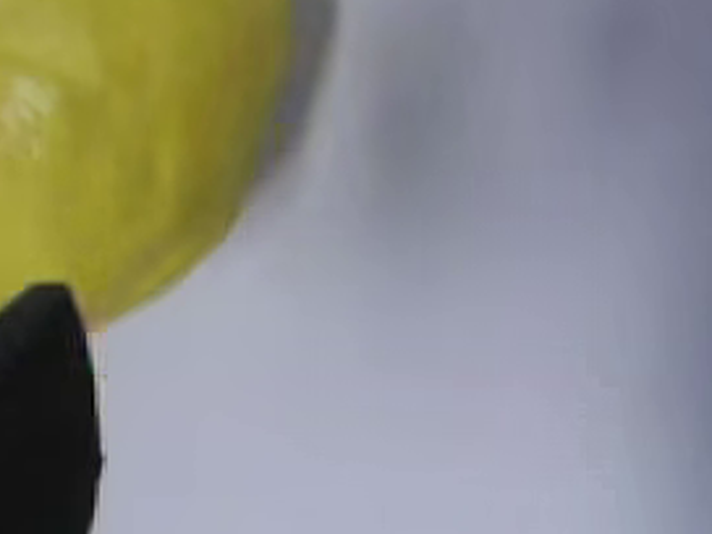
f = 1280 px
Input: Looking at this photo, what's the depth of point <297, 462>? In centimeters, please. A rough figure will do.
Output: 28 centimeters
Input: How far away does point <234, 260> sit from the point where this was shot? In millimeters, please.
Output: 258 millimeters
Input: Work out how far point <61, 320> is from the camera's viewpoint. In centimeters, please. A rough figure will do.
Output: 11 centimeters
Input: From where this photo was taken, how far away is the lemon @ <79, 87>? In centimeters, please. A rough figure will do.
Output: 18 centimeters
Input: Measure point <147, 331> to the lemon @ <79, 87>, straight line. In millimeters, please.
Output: 93 millimeters
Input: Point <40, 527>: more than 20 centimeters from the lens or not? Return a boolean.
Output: false
